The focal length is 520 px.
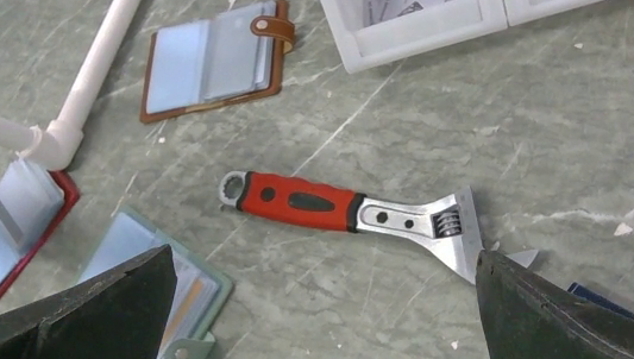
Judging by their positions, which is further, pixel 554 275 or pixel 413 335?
pixel 413 335

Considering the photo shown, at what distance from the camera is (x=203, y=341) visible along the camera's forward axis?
37.9cm

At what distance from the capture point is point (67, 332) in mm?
94

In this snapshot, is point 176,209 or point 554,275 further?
point 176,209

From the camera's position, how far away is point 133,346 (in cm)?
12.1

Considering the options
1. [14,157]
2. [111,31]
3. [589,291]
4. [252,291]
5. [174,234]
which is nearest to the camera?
[589,291]

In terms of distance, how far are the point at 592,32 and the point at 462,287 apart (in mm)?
199

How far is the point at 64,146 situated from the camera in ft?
1.769

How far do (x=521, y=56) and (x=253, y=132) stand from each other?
226 millimetres

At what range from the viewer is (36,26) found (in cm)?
69.5

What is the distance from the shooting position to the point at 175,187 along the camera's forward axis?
18.75 inches

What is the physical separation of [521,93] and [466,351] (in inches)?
7.11

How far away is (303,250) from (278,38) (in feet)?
0.627

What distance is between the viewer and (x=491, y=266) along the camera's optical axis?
0.429 feet

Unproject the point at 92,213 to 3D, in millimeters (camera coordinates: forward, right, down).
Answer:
(515, -220, 34)

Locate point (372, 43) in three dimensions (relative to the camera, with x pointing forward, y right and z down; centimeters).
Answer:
(38.1, 4.1, -10.0)

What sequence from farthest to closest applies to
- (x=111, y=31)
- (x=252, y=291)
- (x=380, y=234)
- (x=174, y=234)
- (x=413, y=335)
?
(x=111, y=31) > (x=174, y=234) > (x=252, y=291) > (x=380, y=234) > (x=413, y=335)

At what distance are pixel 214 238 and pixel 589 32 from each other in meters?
0.324

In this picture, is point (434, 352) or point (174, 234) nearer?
point (434, 352)

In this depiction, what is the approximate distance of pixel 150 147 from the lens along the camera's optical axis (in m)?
0.510

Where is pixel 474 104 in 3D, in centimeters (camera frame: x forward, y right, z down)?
(37.1, 11.4, -5.5)

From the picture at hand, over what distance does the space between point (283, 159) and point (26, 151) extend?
0.268 meters

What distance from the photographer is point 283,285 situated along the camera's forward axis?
0.388 metres
